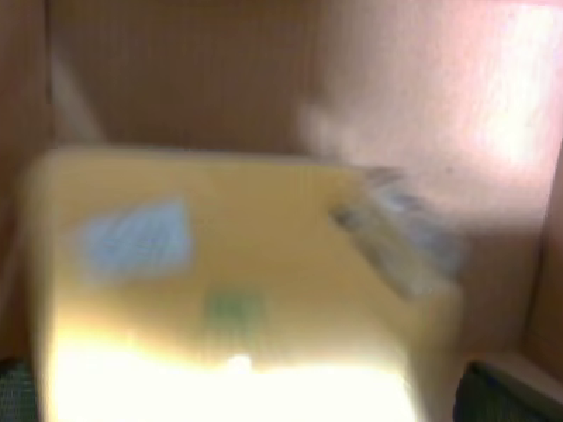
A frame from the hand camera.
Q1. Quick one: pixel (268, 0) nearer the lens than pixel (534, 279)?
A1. yes

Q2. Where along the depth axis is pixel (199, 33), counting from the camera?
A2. ~140 millimeters

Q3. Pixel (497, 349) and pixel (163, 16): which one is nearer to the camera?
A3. pixel (163, 16)

